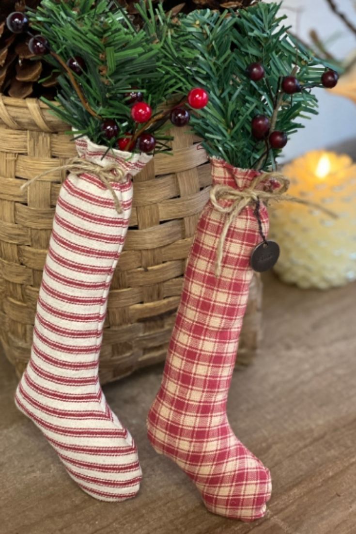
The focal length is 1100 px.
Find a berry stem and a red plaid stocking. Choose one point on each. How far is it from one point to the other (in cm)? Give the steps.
Berry stem: at (274, 117), depth: about 60.1 cm
Red plaid stocking: at (211, 365), depth: about 63.4 cm
Difference across the image: about 14.2 cm
Depth difference = 63.4 - 60.1 = 3.3 cm
Straight-line distance = sqrt(difference across the image^2 + depth difference^2) = sqrt(14.2^2 + 3.3^2) = 14.6 cm
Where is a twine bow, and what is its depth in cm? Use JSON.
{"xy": [249, 198], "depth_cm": 60.8}
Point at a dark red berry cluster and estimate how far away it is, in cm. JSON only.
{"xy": [286, 88], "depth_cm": 58.5}
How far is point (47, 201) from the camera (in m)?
0.668
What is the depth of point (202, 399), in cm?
63.7
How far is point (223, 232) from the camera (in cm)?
61.2
